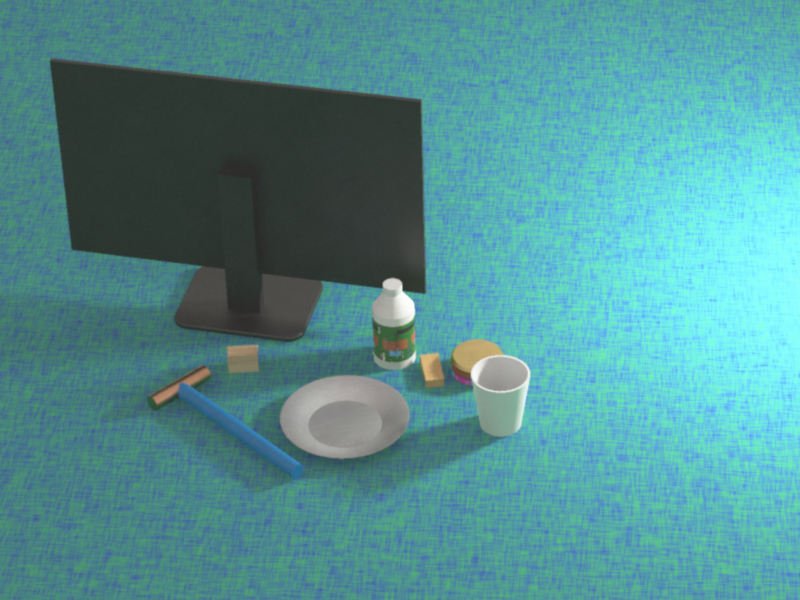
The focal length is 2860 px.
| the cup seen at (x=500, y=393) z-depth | 4.38 metres |
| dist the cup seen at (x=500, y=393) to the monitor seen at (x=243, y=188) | 0.54 metres |
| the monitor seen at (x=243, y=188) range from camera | 4.54 metres |
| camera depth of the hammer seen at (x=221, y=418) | 4.46 metres |
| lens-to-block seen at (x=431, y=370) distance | 4.56 metres |
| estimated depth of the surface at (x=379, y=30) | 5.39 metres |
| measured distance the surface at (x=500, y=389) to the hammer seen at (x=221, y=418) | 0.44 metres |
